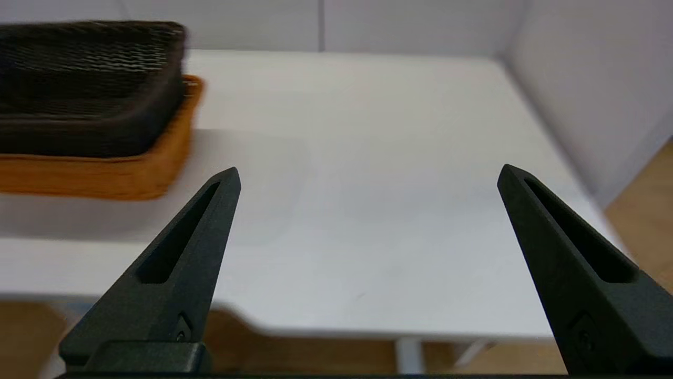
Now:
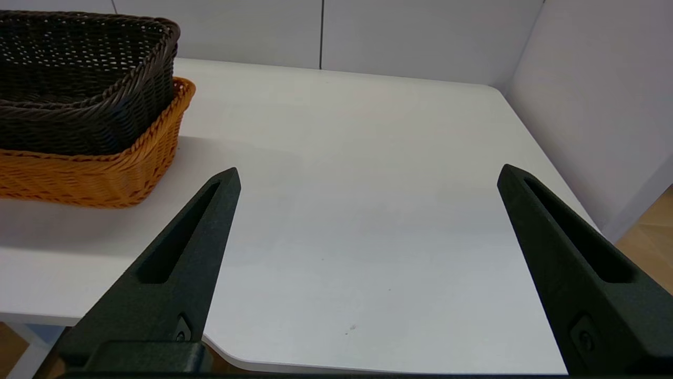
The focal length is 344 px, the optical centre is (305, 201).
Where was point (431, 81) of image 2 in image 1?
[432, 56]
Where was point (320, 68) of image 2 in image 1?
[323, 50]
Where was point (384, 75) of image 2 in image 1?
[385, 53]
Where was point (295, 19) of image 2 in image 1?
[295, 4]
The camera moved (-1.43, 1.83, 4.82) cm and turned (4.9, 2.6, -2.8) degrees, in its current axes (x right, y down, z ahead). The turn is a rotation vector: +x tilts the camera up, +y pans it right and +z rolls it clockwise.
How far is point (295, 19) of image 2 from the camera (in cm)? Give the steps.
In image 1: (295, 4)
Lens distortion: too large to triangulate
Depth ≈ 68.0 cm
